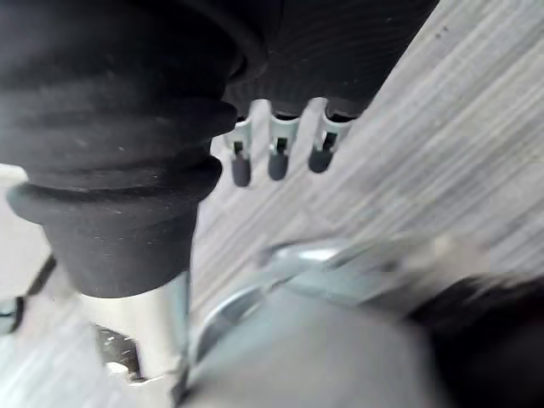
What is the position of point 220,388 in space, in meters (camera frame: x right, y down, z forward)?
(-0.026, 0.100, 0.148)

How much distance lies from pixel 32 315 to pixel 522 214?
1.638 meters

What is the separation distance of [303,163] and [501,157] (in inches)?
14.73

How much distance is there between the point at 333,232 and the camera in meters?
0.588

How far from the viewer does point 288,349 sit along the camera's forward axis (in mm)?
199

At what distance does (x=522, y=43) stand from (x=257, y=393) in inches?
27.67

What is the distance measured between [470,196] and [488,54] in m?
0.270

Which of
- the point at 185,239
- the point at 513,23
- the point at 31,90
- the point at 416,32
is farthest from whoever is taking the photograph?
the point at 513,23

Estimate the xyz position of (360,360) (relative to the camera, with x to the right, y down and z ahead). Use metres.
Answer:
(0.074, 0.112, 0.198)

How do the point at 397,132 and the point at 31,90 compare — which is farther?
the point at 397,132

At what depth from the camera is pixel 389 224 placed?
543 mm

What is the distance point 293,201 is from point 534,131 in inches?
18.22

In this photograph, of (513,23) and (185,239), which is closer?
(185,239)

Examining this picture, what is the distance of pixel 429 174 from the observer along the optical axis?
515mm

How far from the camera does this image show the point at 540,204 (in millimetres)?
446

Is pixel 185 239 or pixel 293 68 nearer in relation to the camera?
pixel 185 239

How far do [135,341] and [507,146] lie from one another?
0.643 m

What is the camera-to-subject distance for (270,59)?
0.249ft

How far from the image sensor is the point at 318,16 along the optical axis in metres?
0.062

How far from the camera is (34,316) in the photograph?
1.077 meters

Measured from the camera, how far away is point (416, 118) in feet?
1.720

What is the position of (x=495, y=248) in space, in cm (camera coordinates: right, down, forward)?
(42.6, 6.3, 47.3)

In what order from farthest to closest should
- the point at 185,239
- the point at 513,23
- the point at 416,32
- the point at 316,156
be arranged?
the point at 513,23, the point at 316,156, the point at 416,32, the point at 185,239
